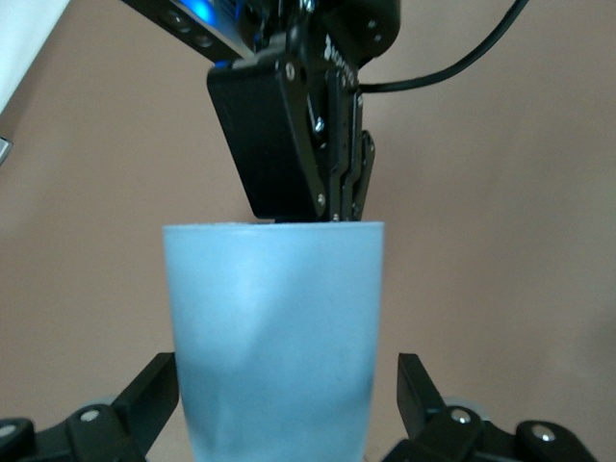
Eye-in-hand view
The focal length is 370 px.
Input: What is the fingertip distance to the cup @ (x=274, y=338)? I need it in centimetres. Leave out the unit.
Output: 5.5
